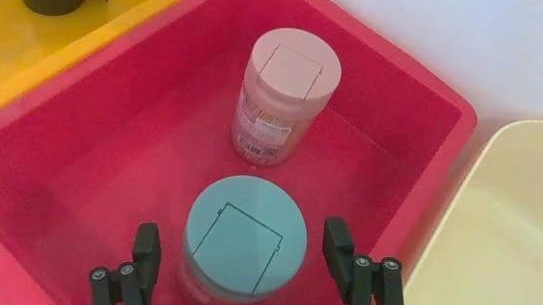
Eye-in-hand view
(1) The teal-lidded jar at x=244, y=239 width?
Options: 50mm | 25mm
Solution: 50mm
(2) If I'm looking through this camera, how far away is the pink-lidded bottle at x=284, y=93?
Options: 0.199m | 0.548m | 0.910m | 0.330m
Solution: 0.199m
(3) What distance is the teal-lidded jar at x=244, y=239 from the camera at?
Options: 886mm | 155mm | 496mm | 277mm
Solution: 155mm
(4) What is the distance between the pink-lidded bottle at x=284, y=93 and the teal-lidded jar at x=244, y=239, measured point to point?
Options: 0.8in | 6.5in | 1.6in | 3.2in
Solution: 3.2in
